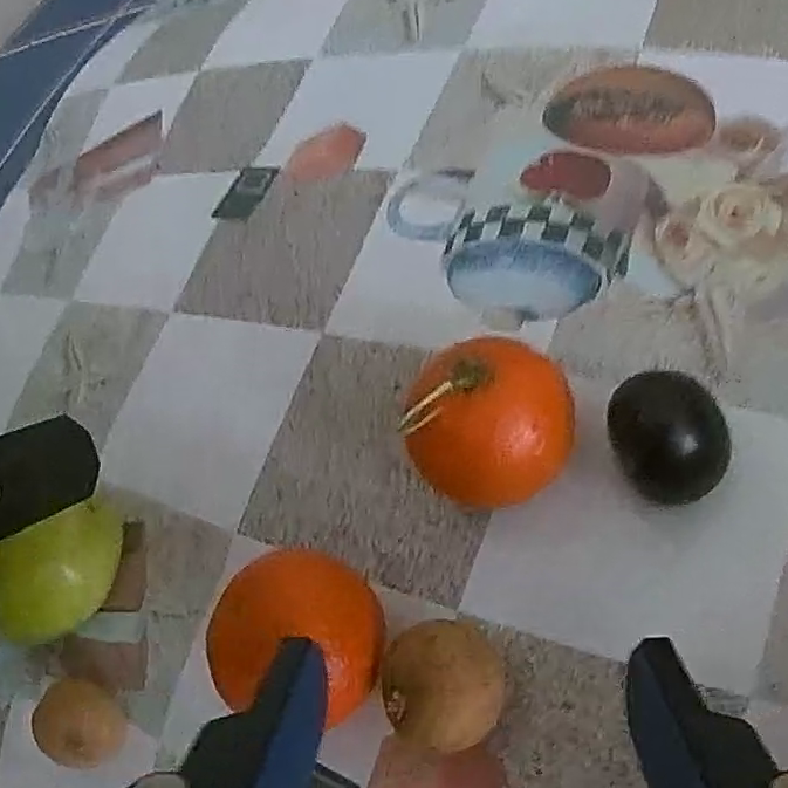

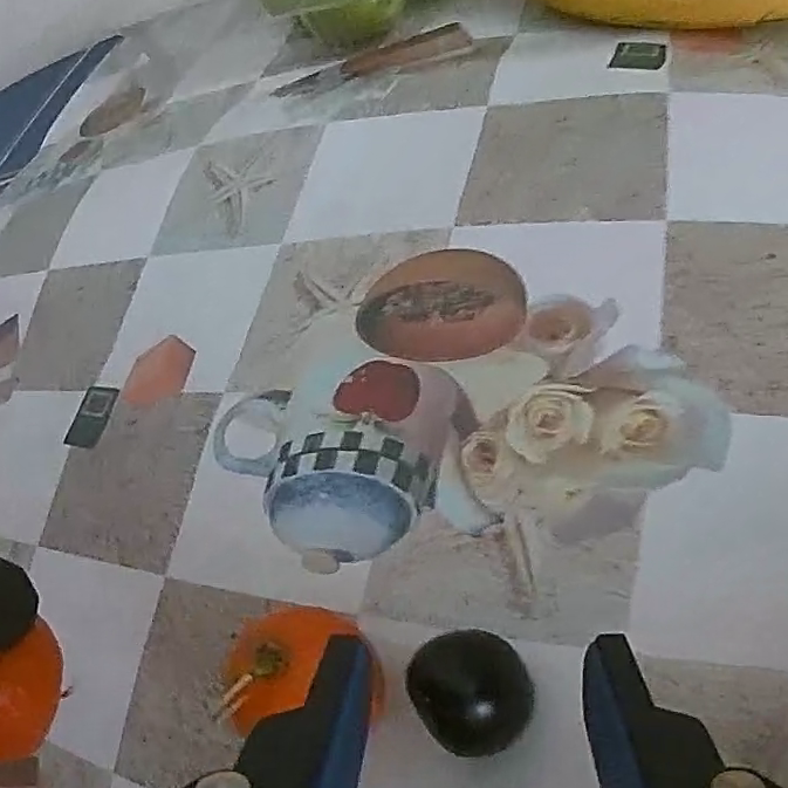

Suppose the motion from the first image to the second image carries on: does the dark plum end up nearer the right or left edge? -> left
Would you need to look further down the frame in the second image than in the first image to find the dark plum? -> yes
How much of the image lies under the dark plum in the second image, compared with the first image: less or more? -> less
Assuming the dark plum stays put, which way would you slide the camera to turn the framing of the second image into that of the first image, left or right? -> left
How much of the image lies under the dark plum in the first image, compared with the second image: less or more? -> more
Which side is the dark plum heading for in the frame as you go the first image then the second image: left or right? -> left
